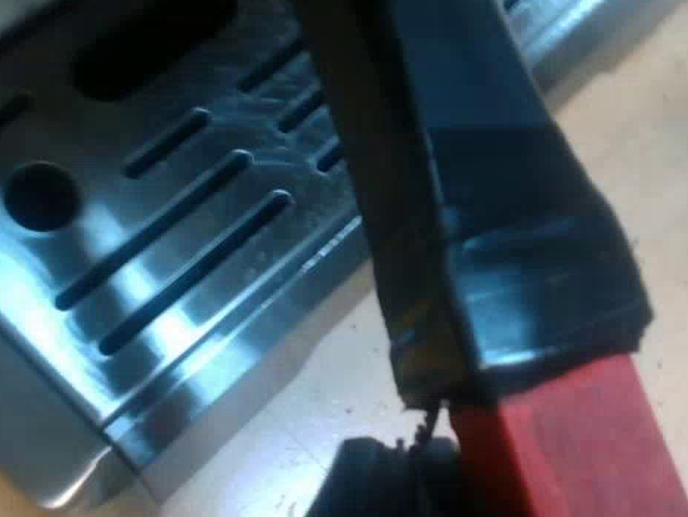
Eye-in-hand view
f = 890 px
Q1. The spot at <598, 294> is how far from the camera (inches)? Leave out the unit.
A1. 3.8

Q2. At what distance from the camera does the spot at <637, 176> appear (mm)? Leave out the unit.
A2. 357

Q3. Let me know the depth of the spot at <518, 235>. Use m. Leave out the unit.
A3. 0.098

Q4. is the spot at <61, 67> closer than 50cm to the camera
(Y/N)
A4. Y

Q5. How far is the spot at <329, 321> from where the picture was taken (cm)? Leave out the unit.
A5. 29.3

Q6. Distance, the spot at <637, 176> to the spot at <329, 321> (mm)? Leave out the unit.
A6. 147

